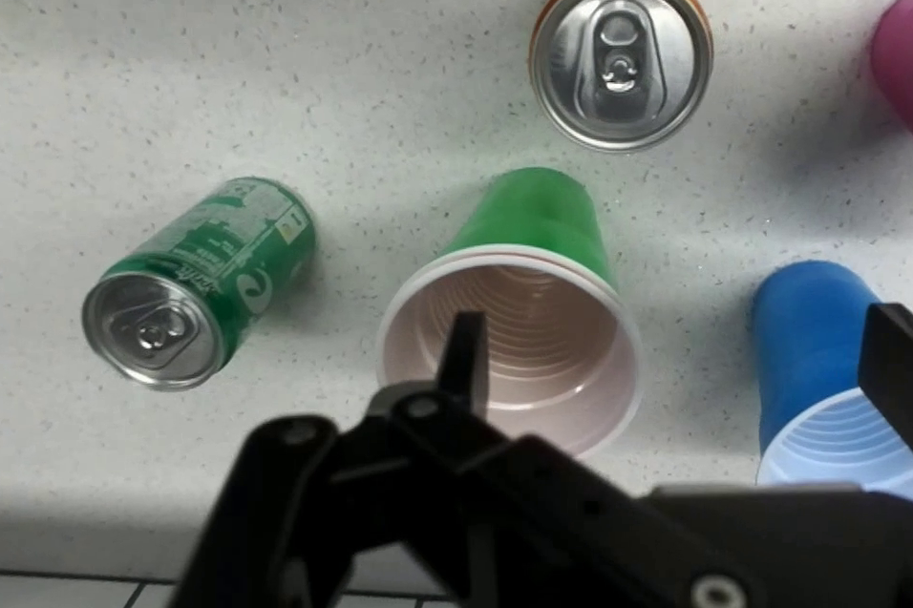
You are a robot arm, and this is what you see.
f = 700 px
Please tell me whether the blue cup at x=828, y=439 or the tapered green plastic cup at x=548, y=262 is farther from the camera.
That's the blue cup.
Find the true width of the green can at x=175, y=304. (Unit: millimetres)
Close to 51 mm.
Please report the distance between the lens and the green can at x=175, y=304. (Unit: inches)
The camera is 10.5 in from the green can at x=175, y=304.
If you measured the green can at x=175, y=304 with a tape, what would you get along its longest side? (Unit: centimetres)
11.2 cm or so.
